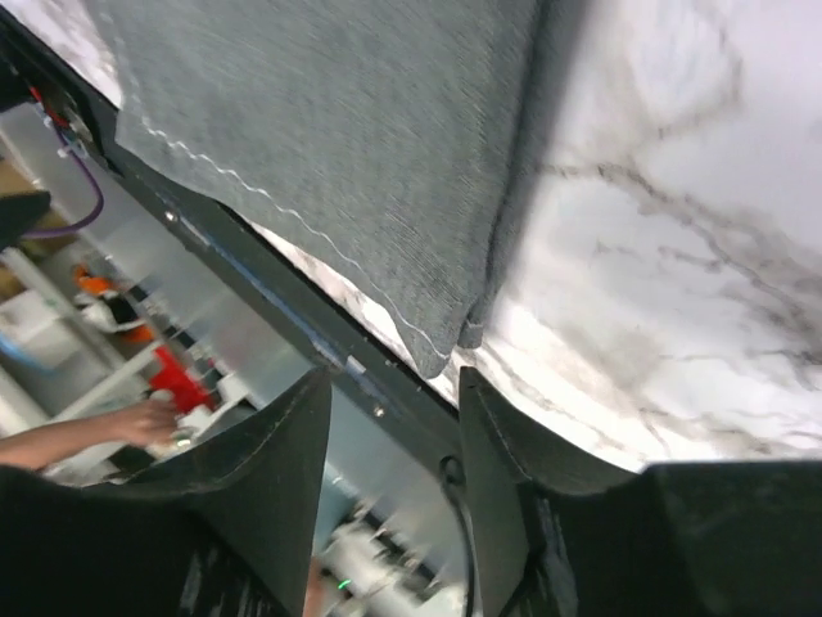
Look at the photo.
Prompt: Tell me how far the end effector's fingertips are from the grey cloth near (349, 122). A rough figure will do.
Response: 4 inches

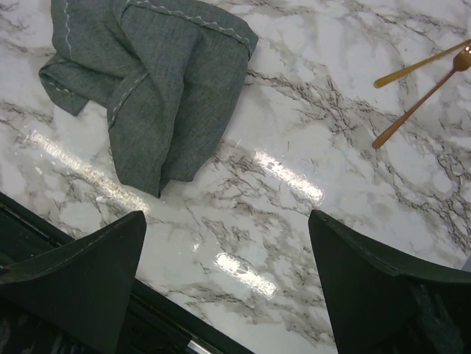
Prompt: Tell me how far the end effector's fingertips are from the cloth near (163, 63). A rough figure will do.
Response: 9 inches

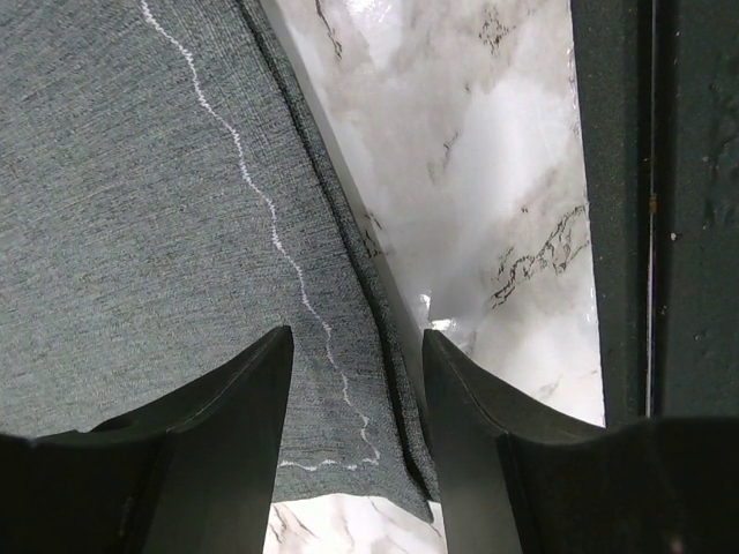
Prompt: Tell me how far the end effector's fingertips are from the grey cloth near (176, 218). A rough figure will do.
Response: 3 inches

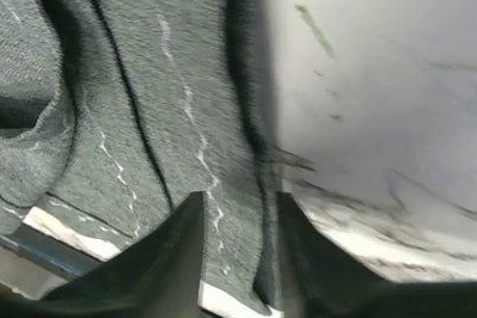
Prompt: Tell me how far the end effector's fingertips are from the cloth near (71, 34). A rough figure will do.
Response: 3 inches

